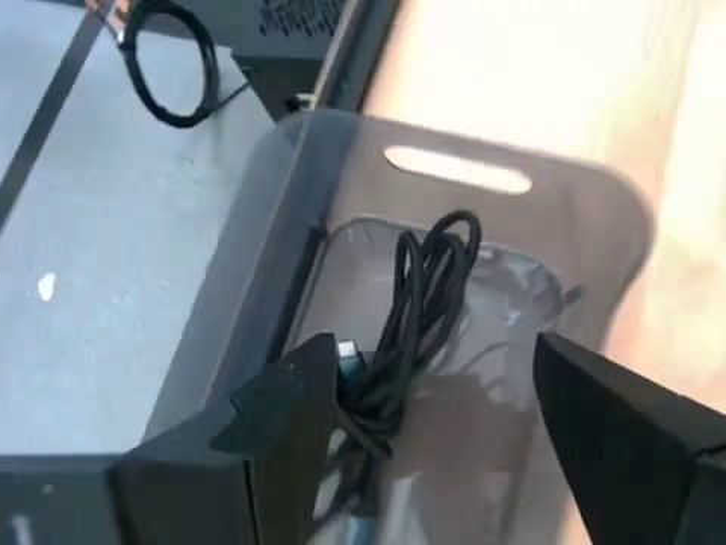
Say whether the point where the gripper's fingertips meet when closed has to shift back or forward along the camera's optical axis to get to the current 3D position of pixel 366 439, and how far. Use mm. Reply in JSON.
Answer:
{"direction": "forward", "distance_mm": 66}

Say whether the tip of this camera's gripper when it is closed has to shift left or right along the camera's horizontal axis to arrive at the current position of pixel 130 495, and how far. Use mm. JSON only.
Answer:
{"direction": "left", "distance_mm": 34}

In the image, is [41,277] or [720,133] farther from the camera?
[41,277]

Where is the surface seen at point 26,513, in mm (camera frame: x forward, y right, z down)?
(36, -24, 17)

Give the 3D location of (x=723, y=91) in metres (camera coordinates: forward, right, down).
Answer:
(0.225, 0.174, -0.087)

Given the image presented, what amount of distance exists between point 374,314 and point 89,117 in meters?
1.450

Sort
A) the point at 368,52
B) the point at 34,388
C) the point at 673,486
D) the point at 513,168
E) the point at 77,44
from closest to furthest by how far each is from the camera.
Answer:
1. the point at 673,486
2. the point at 513,168
3. the point at 368,52
4. the point at 34,388
5. the point at 77,44

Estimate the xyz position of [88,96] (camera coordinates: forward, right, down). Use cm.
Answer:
(139.0, -75.5, -48.6)

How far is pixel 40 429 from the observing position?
3.903ft

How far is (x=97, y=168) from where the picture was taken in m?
1.331

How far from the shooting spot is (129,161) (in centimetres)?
131.7

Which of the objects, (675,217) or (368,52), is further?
(368,52)

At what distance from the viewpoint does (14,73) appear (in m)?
1.458

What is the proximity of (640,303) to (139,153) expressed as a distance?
1.352 meters

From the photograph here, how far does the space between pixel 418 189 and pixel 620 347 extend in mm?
113

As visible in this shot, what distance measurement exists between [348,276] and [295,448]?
0.144 meters

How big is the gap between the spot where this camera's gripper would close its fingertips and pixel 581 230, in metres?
0.095

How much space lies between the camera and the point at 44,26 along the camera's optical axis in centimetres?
147.8

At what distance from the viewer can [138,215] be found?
1.276 metres

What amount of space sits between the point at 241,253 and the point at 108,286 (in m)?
1.218

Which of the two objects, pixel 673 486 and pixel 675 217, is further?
pixel 675 217

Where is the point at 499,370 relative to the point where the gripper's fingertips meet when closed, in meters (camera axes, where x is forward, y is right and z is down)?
(0.097, 0.042, 0.021)

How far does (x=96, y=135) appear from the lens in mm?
1357

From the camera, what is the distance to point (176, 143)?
1.302m

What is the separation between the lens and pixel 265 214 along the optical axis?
18.3cm

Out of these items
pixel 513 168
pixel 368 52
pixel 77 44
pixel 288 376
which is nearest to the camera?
pixel 288 376

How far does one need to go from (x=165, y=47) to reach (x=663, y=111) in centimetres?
139.8
